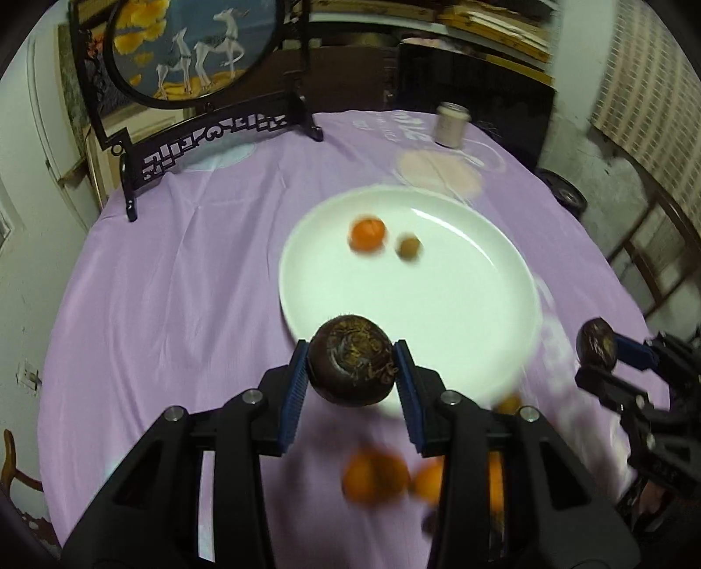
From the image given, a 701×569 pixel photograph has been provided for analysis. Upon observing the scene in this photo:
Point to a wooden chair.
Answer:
(649, 245)

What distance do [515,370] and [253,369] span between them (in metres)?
0.217

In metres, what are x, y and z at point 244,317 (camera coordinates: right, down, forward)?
(-0.097, 0.036, 0.232)

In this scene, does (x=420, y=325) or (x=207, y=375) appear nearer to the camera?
(x=207, y=375)

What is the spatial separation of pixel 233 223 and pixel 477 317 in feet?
0.990

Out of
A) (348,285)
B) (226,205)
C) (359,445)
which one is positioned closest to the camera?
(359,445)

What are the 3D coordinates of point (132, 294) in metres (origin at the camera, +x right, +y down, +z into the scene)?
(-0.255, 0.019, 0.238)

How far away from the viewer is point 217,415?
73mm

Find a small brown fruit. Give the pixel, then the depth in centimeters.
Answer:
(408, 248), 27.0 centimeters

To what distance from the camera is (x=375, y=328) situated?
11.5cm

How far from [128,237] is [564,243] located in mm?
672

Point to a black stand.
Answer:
(197, 57)

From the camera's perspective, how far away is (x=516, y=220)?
0.345m

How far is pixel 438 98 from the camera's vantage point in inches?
81.30

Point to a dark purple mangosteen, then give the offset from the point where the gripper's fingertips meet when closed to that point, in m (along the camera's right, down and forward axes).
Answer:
(351, 366), offset (0.000, -0.001, -0.031)

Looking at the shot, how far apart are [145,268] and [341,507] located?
12.94 inches

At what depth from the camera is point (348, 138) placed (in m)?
0.474

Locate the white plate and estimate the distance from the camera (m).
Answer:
(482, 315), 0.243 m

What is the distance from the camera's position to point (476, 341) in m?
0.226

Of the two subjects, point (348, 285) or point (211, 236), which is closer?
point (348, 285)

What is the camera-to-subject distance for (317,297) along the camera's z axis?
0.241 meters

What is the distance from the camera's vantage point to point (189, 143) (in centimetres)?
37.7

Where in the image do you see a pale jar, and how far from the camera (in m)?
(451, 125), 0.448 m
